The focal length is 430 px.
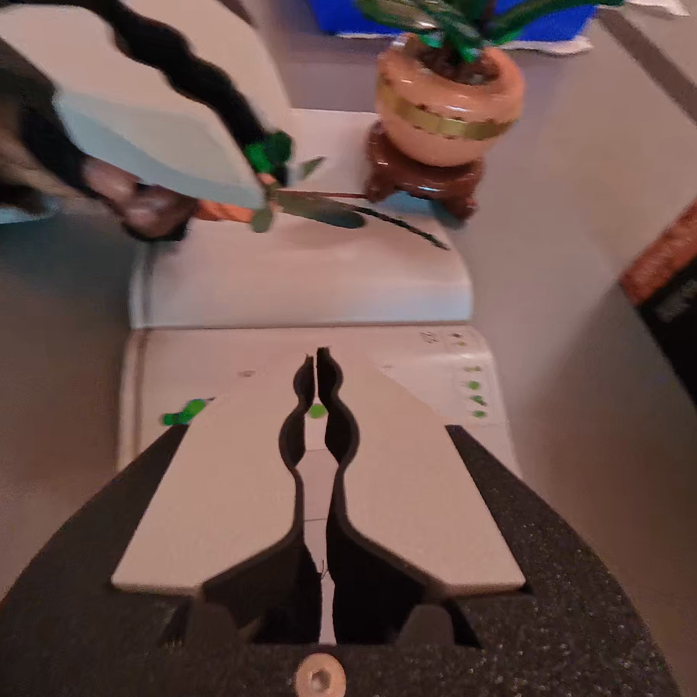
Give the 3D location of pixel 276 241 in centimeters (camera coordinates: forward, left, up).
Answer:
(25.0, 4.3, 6.0)

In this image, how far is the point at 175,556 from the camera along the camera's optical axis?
0.062 meters

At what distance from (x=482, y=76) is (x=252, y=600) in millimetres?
276

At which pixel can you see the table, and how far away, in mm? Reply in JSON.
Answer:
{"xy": [585, 221], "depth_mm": 317}

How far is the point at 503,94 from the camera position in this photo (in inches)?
9.46

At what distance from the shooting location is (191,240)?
0.789ft

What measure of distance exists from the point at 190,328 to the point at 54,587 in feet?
0.540

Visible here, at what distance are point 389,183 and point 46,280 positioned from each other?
20.0 centimetres

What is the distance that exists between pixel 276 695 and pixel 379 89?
0.903ft

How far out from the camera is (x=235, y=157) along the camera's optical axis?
11.2 centimetres

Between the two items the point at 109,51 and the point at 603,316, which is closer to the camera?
the point at 109,51

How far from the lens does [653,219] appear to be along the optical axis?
1.089 ft

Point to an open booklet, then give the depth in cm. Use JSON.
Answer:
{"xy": [299, 287], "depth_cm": 23.3}

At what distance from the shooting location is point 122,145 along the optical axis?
112mm

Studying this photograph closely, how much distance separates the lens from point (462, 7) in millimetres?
244

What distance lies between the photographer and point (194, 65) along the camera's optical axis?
12.6 centimetres

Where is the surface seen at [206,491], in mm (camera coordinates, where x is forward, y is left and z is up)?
(74, 26, -27)
